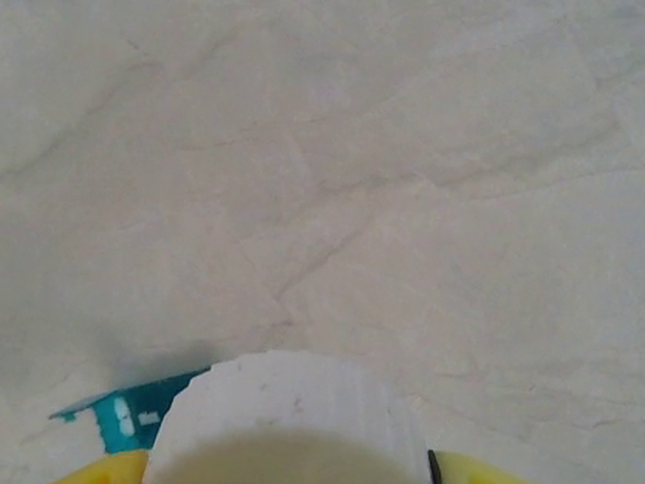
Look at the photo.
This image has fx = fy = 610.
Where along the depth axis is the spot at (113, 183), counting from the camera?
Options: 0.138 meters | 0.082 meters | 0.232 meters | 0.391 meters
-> 0.391 meters
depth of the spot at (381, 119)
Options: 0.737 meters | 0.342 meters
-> 0.342 meters
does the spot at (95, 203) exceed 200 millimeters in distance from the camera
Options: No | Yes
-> Yes
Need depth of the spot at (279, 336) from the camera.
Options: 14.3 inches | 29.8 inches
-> 14.3 inches
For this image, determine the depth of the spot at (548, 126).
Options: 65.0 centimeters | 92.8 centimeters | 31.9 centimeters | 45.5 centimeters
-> 31.9 centimeters
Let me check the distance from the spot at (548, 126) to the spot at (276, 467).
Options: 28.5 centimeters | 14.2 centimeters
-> 28.5 centimeters
